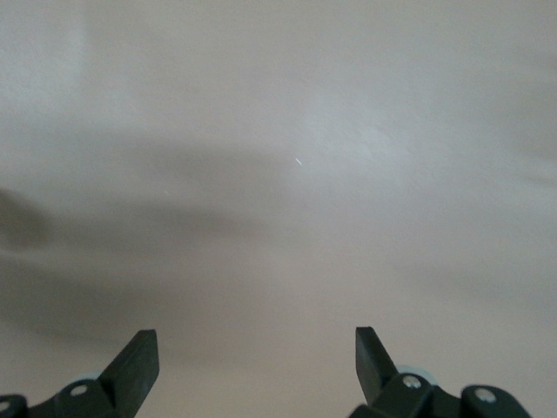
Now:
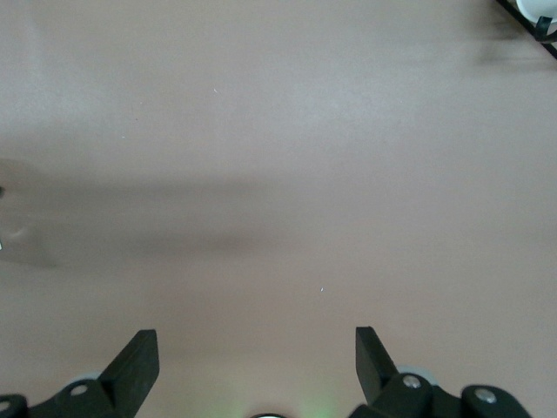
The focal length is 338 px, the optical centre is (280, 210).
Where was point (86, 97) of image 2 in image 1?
[127, 134]
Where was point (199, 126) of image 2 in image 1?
[264, 201]
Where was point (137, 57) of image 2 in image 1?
[205, 101]
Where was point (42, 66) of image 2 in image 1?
[77, 85]
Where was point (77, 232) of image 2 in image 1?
[74, 297]
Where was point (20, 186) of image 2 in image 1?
[10, 226]
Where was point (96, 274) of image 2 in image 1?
[86, 351]
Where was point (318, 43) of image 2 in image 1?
[435, 134]
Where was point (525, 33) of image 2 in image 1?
out of view
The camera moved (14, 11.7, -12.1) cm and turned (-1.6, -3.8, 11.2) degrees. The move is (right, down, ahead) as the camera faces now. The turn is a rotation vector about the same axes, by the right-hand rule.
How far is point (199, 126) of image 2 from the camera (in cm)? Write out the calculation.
In image 1: (264, 201)
Lens distortion: small
Corrected for the turn = (264, 201) rotated by (1.6, 3.8, -11.2) degrees = (284, 193)
Parallax in x = 284 - 199 = 85 px
Pixels from centre = 284 - 280 = 4 px
Depth = (focal length * move right - pixels from centre * move ahead) / parallax = (338 * 14 - 4 * (-12.1)) / 85 = (4732 - (-48.4)) / 85 = 4780.4 / 85 = 56.2 cm
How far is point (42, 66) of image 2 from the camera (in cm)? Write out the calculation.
In image 1: (77, 85)
Lens distortion: small
Corrected for the turn = (77, 85) rotated by (1.6, 3.8, -11.2) degrees = (84, 118)
Parallax in y = 118 - 66 = 52 px
Pixels from centre = 118 - 210 = -92 px
Depth = (focal length * move down - pixels from centre * move ahead) / parallax = (338 * 11.7 - (-92) * (-12.1)) / 52 = (3954.6 - 1113.2) / 52 = 2841.4 / 52 = 54.6 cm
